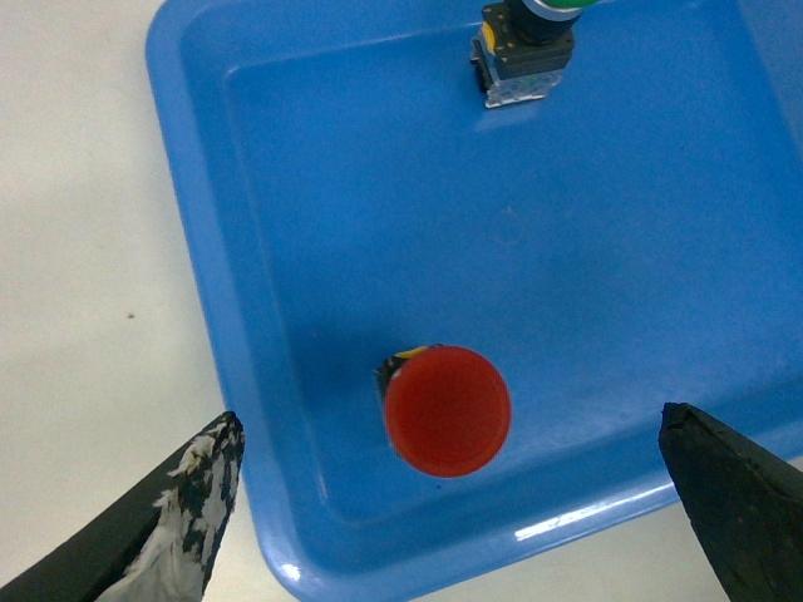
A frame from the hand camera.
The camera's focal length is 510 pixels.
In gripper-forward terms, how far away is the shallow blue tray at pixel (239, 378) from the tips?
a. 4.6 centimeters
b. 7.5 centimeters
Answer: b. 7.5 centimeters
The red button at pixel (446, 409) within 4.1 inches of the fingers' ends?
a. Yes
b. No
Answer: a. Yes
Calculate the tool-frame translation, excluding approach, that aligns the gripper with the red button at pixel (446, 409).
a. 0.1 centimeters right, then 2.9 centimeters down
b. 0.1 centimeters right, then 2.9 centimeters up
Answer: a. 0.1 centimeters right, then 2.9 centimeters down
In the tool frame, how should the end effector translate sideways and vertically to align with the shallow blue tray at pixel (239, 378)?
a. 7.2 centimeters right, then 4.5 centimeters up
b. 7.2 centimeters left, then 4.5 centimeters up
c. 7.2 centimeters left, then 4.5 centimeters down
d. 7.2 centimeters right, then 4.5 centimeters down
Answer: c. 7.2 centimeters left, then 4.5 centimeters down
